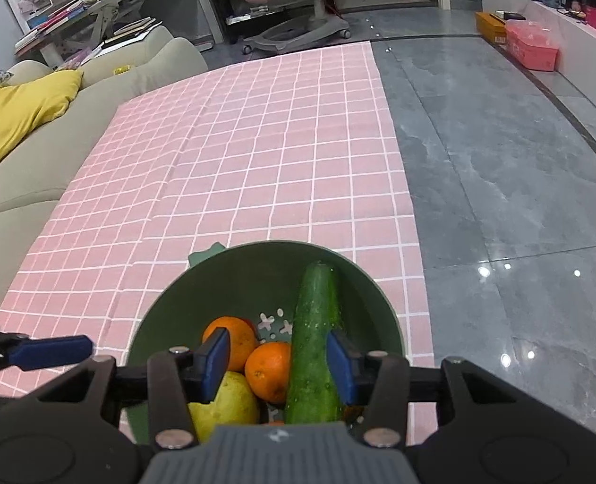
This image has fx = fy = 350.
Need depth of the bowl located at column 237, row 275 from the camera.
A. 93 millimetres
B. 136 millimetres
C. 199 millimetres
D. 291 millimetres
Answer:
D
Please verify whether the lens is less than 400 millimetres from the cucumber located at column 315, row 341.
A. Yes
B. No
Answer:
A
By what amount is the spot at pixel column 367, row 23 deeper than the spot at pixel column 524, row 164?
A. 1088 millimetres
B. 1729 millimetres
C. 684 millimetres
D. 430 millimetres
Answer:
A
what's the real distance the yellow cushion located at column 25, row 110 to the cucumber located at column 315, row 341
A. 4630 millimetres
B. 2466 millimetres
C. 1314 millimetres
Answer:
C
Say which is more distant from the camera: the spot at pixel column 19, row 32 or the yellow cushion located at column 25, row 110.
A. the spot at pixel column 19, row 32
B. the yellow cushion located at column 25, row 110
Answer:
A
